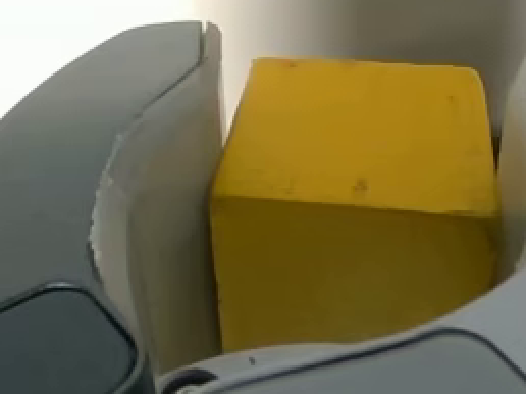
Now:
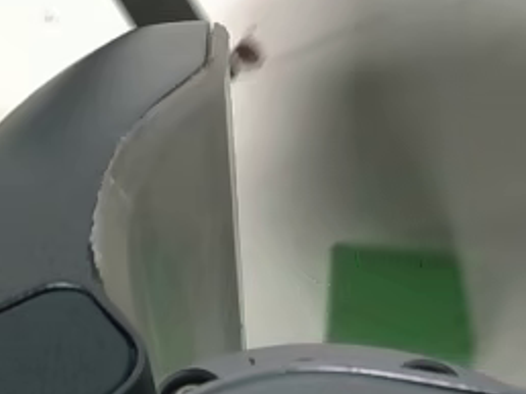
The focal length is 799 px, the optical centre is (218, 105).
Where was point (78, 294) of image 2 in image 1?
on the gripper
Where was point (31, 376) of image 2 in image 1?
on the gripper
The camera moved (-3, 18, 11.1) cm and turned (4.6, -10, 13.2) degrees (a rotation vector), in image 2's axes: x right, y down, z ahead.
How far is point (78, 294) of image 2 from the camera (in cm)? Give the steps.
In image 1: it moves with the camera, so can't triangulate
Depth ≈ 7.3 cm
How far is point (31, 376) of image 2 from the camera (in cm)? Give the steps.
In image 1: it moves with the camera, so can't triangulate
Depth ≈ 6.6 cm
